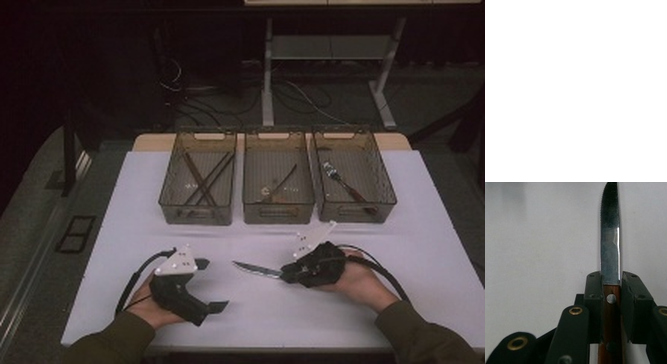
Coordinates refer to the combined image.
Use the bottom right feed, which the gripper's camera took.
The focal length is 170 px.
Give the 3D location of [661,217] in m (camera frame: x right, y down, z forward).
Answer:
(0.069, -0.045, 0.127)

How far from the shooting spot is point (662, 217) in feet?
0.41

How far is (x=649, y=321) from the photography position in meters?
0.07

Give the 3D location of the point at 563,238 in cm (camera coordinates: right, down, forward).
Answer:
(-0.9, -2.7, 12.9)

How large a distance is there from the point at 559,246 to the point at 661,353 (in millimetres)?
95

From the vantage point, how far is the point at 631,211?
0.13 metres

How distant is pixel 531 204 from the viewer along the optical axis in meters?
0.15

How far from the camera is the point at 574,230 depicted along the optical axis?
13.1 cm

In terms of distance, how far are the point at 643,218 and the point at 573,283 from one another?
78 mm

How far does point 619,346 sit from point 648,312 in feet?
0.08

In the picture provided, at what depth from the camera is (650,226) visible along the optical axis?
0.409 ft

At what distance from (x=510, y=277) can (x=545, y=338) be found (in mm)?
68

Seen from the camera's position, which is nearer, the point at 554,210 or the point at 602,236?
the point at 602,236

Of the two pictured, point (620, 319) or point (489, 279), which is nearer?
point (620, 319)

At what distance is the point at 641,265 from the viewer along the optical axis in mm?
113

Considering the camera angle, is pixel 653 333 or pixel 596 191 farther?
pixel 596 191

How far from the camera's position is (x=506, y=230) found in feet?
0.45
